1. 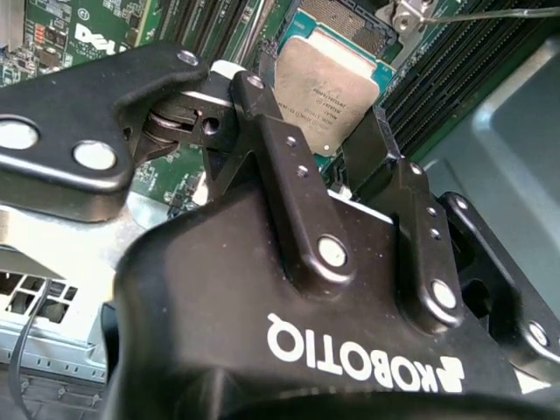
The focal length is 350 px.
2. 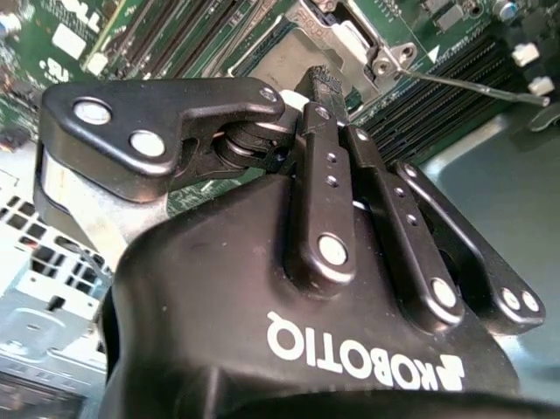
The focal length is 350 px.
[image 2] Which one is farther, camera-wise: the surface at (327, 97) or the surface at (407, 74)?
The surface at (407, 74)
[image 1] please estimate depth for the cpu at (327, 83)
12.9 centimeters
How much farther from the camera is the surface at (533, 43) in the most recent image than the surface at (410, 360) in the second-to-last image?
8.6 centimeters
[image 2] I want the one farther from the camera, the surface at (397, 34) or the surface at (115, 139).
The surface at (397, 34)
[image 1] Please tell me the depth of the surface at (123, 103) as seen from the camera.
7.1 centimeters
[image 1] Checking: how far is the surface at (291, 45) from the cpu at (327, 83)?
1.9 centimeters
